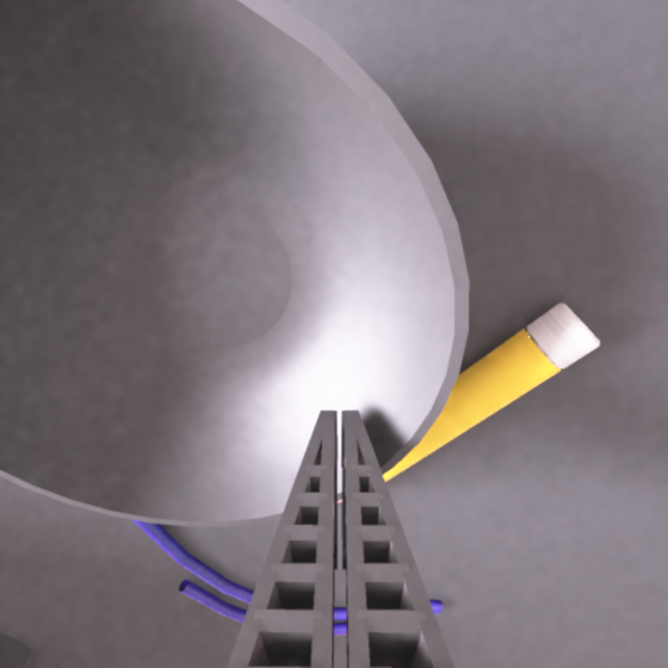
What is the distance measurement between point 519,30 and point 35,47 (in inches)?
4.04

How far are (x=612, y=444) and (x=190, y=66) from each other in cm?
20.6

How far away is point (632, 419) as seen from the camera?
16.7cm

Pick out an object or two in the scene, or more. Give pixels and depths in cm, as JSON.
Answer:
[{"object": "marker", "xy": [506, 377], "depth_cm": 13.3}, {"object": "bowl", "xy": [209, 258], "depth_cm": 12.1}]

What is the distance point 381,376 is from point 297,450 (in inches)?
1.61

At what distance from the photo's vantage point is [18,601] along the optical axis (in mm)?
265

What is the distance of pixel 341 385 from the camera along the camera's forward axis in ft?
0.430

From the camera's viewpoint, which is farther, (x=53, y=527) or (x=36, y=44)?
(x=53, y=527)

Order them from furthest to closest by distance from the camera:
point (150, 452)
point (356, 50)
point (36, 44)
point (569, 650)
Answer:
point (569, 650), point (150, 452), point (356, 50), point (36, 44)

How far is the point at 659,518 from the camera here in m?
0.208

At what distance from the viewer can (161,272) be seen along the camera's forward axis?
0.124 metres

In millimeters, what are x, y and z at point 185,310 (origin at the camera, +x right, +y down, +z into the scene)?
(-49, -8, 132)

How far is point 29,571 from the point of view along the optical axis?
0.242 meters

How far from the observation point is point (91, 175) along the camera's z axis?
10.7 centimetres

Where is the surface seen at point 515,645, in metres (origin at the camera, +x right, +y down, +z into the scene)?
(0.140, 0.240, 0.308)

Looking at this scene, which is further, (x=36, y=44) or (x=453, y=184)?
(x=453, y=184)

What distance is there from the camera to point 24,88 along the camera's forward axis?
0.084 metres

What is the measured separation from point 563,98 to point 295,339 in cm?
10.1
